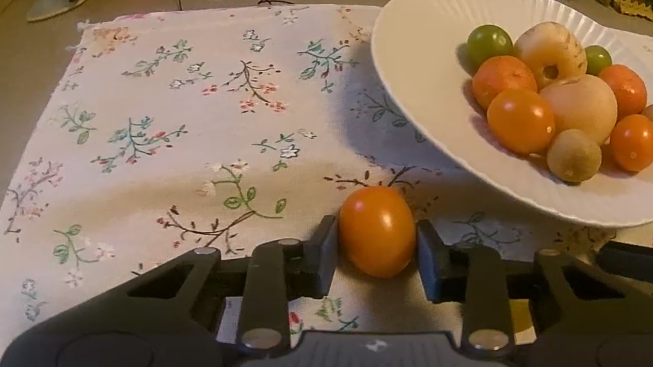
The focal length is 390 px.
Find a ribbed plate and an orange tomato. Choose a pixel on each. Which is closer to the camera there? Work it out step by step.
Ribbed plate: at (424, 32), depth ≈ 23.0 cm
Orange tomato: at (377, 231), depth ≈ 14.1 cm
Compare the depths: 14.1 < 23.0
Answer: orange tomato
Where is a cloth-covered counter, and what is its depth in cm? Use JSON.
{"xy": [180, 121], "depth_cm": 19.2}
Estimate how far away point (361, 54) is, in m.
0.235
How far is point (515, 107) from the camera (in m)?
0.177
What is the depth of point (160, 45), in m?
0.241
